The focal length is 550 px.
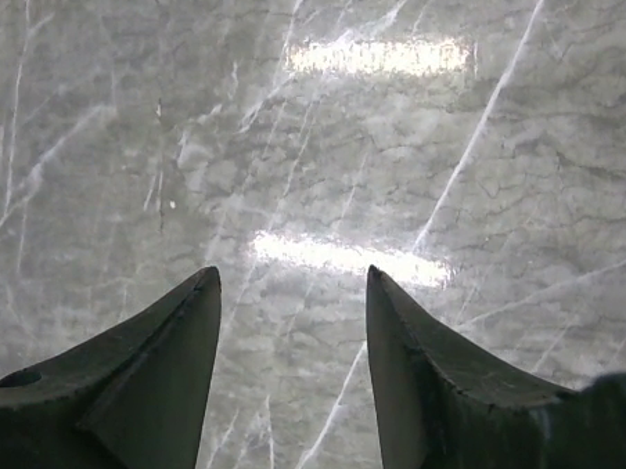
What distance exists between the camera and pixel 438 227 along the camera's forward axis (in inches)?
10.12

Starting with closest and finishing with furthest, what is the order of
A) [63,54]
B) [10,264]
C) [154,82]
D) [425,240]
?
[425,240] < [154,82] < [63,54] < [10,264]

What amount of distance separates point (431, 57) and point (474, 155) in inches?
1.90

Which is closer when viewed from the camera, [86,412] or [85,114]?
[86,412]

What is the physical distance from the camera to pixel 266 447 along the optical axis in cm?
33.2

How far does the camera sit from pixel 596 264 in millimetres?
230

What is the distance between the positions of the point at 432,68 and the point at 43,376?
21.2 cm

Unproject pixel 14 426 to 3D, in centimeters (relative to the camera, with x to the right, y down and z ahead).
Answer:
(-2.7, 1.7, 4.9)

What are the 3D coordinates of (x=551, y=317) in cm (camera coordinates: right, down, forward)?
(10.6, 3.7, 24.2)

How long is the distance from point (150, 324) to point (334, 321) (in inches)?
7.74

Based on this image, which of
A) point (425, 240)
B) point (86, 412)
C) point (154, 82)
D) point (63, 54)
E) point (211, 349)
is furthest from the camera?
point (63, 54)

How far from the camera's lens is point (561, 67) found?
0.721 feet

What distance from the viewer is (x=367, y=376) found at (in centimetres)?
29.0

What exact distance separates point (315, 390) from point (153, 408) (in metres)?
0.228

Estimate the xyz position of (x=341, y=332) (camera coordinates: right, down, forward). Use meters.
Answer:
(0.015, 0.052, 0.292)

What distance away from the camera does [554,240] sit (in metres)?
0.235

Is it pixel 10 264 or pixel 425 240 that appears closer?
pixel 425 240

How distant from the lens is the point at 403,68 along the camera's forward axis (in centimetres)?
24.8

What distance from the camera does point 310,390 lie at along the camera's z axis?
0.309m

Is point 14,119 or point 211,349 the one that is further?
point 14,119

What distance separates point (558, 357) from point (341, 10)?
0.620ft

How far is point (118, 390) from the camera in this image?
74 mm

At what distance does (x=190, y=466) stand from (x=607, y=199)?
192 mm
